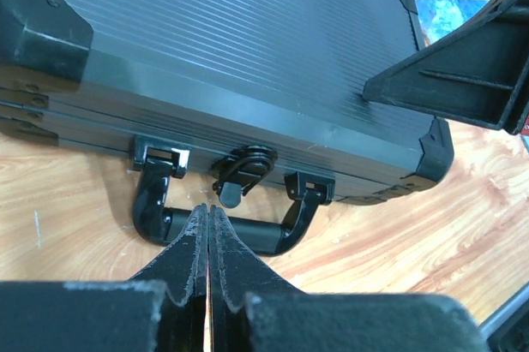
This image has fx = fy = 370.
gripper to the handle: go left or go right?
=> right
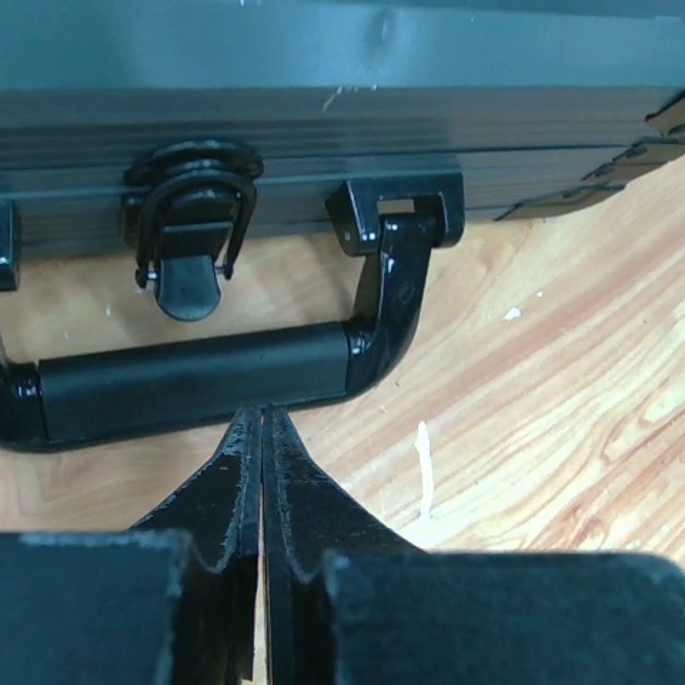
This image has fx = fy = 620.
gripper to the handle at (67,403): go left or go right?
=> left
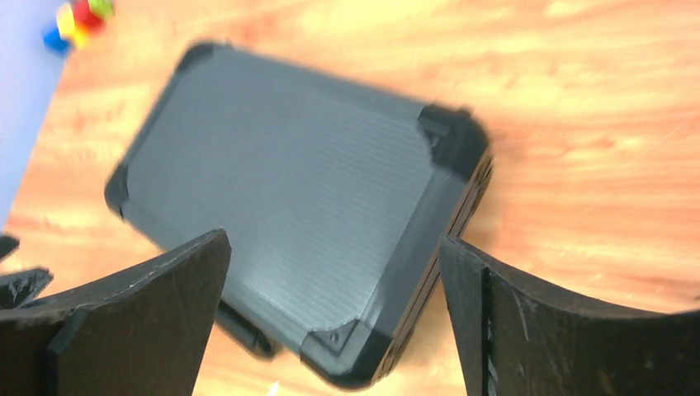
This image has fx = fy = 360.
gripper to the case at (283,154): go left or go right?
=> left
